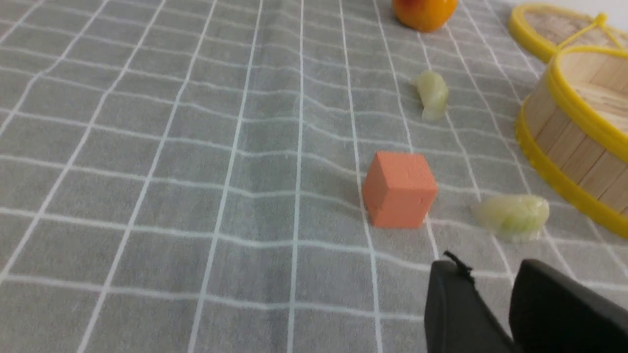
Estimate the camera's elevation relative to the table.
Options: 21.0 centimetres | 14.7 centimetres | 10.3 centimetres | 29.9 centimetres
21.0 centimetres
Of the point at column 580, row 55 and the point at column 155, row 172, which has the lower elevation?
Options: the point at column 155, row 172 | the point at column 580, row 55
the point at column 155, row 172
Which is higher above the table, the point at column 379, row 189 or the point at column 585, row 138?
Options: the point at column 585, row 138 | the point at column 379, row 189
the point at column 585, row 138
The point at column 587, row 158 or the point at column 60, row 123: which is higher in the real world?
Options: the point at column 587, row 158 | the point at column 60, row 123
the point at column 587, row 158
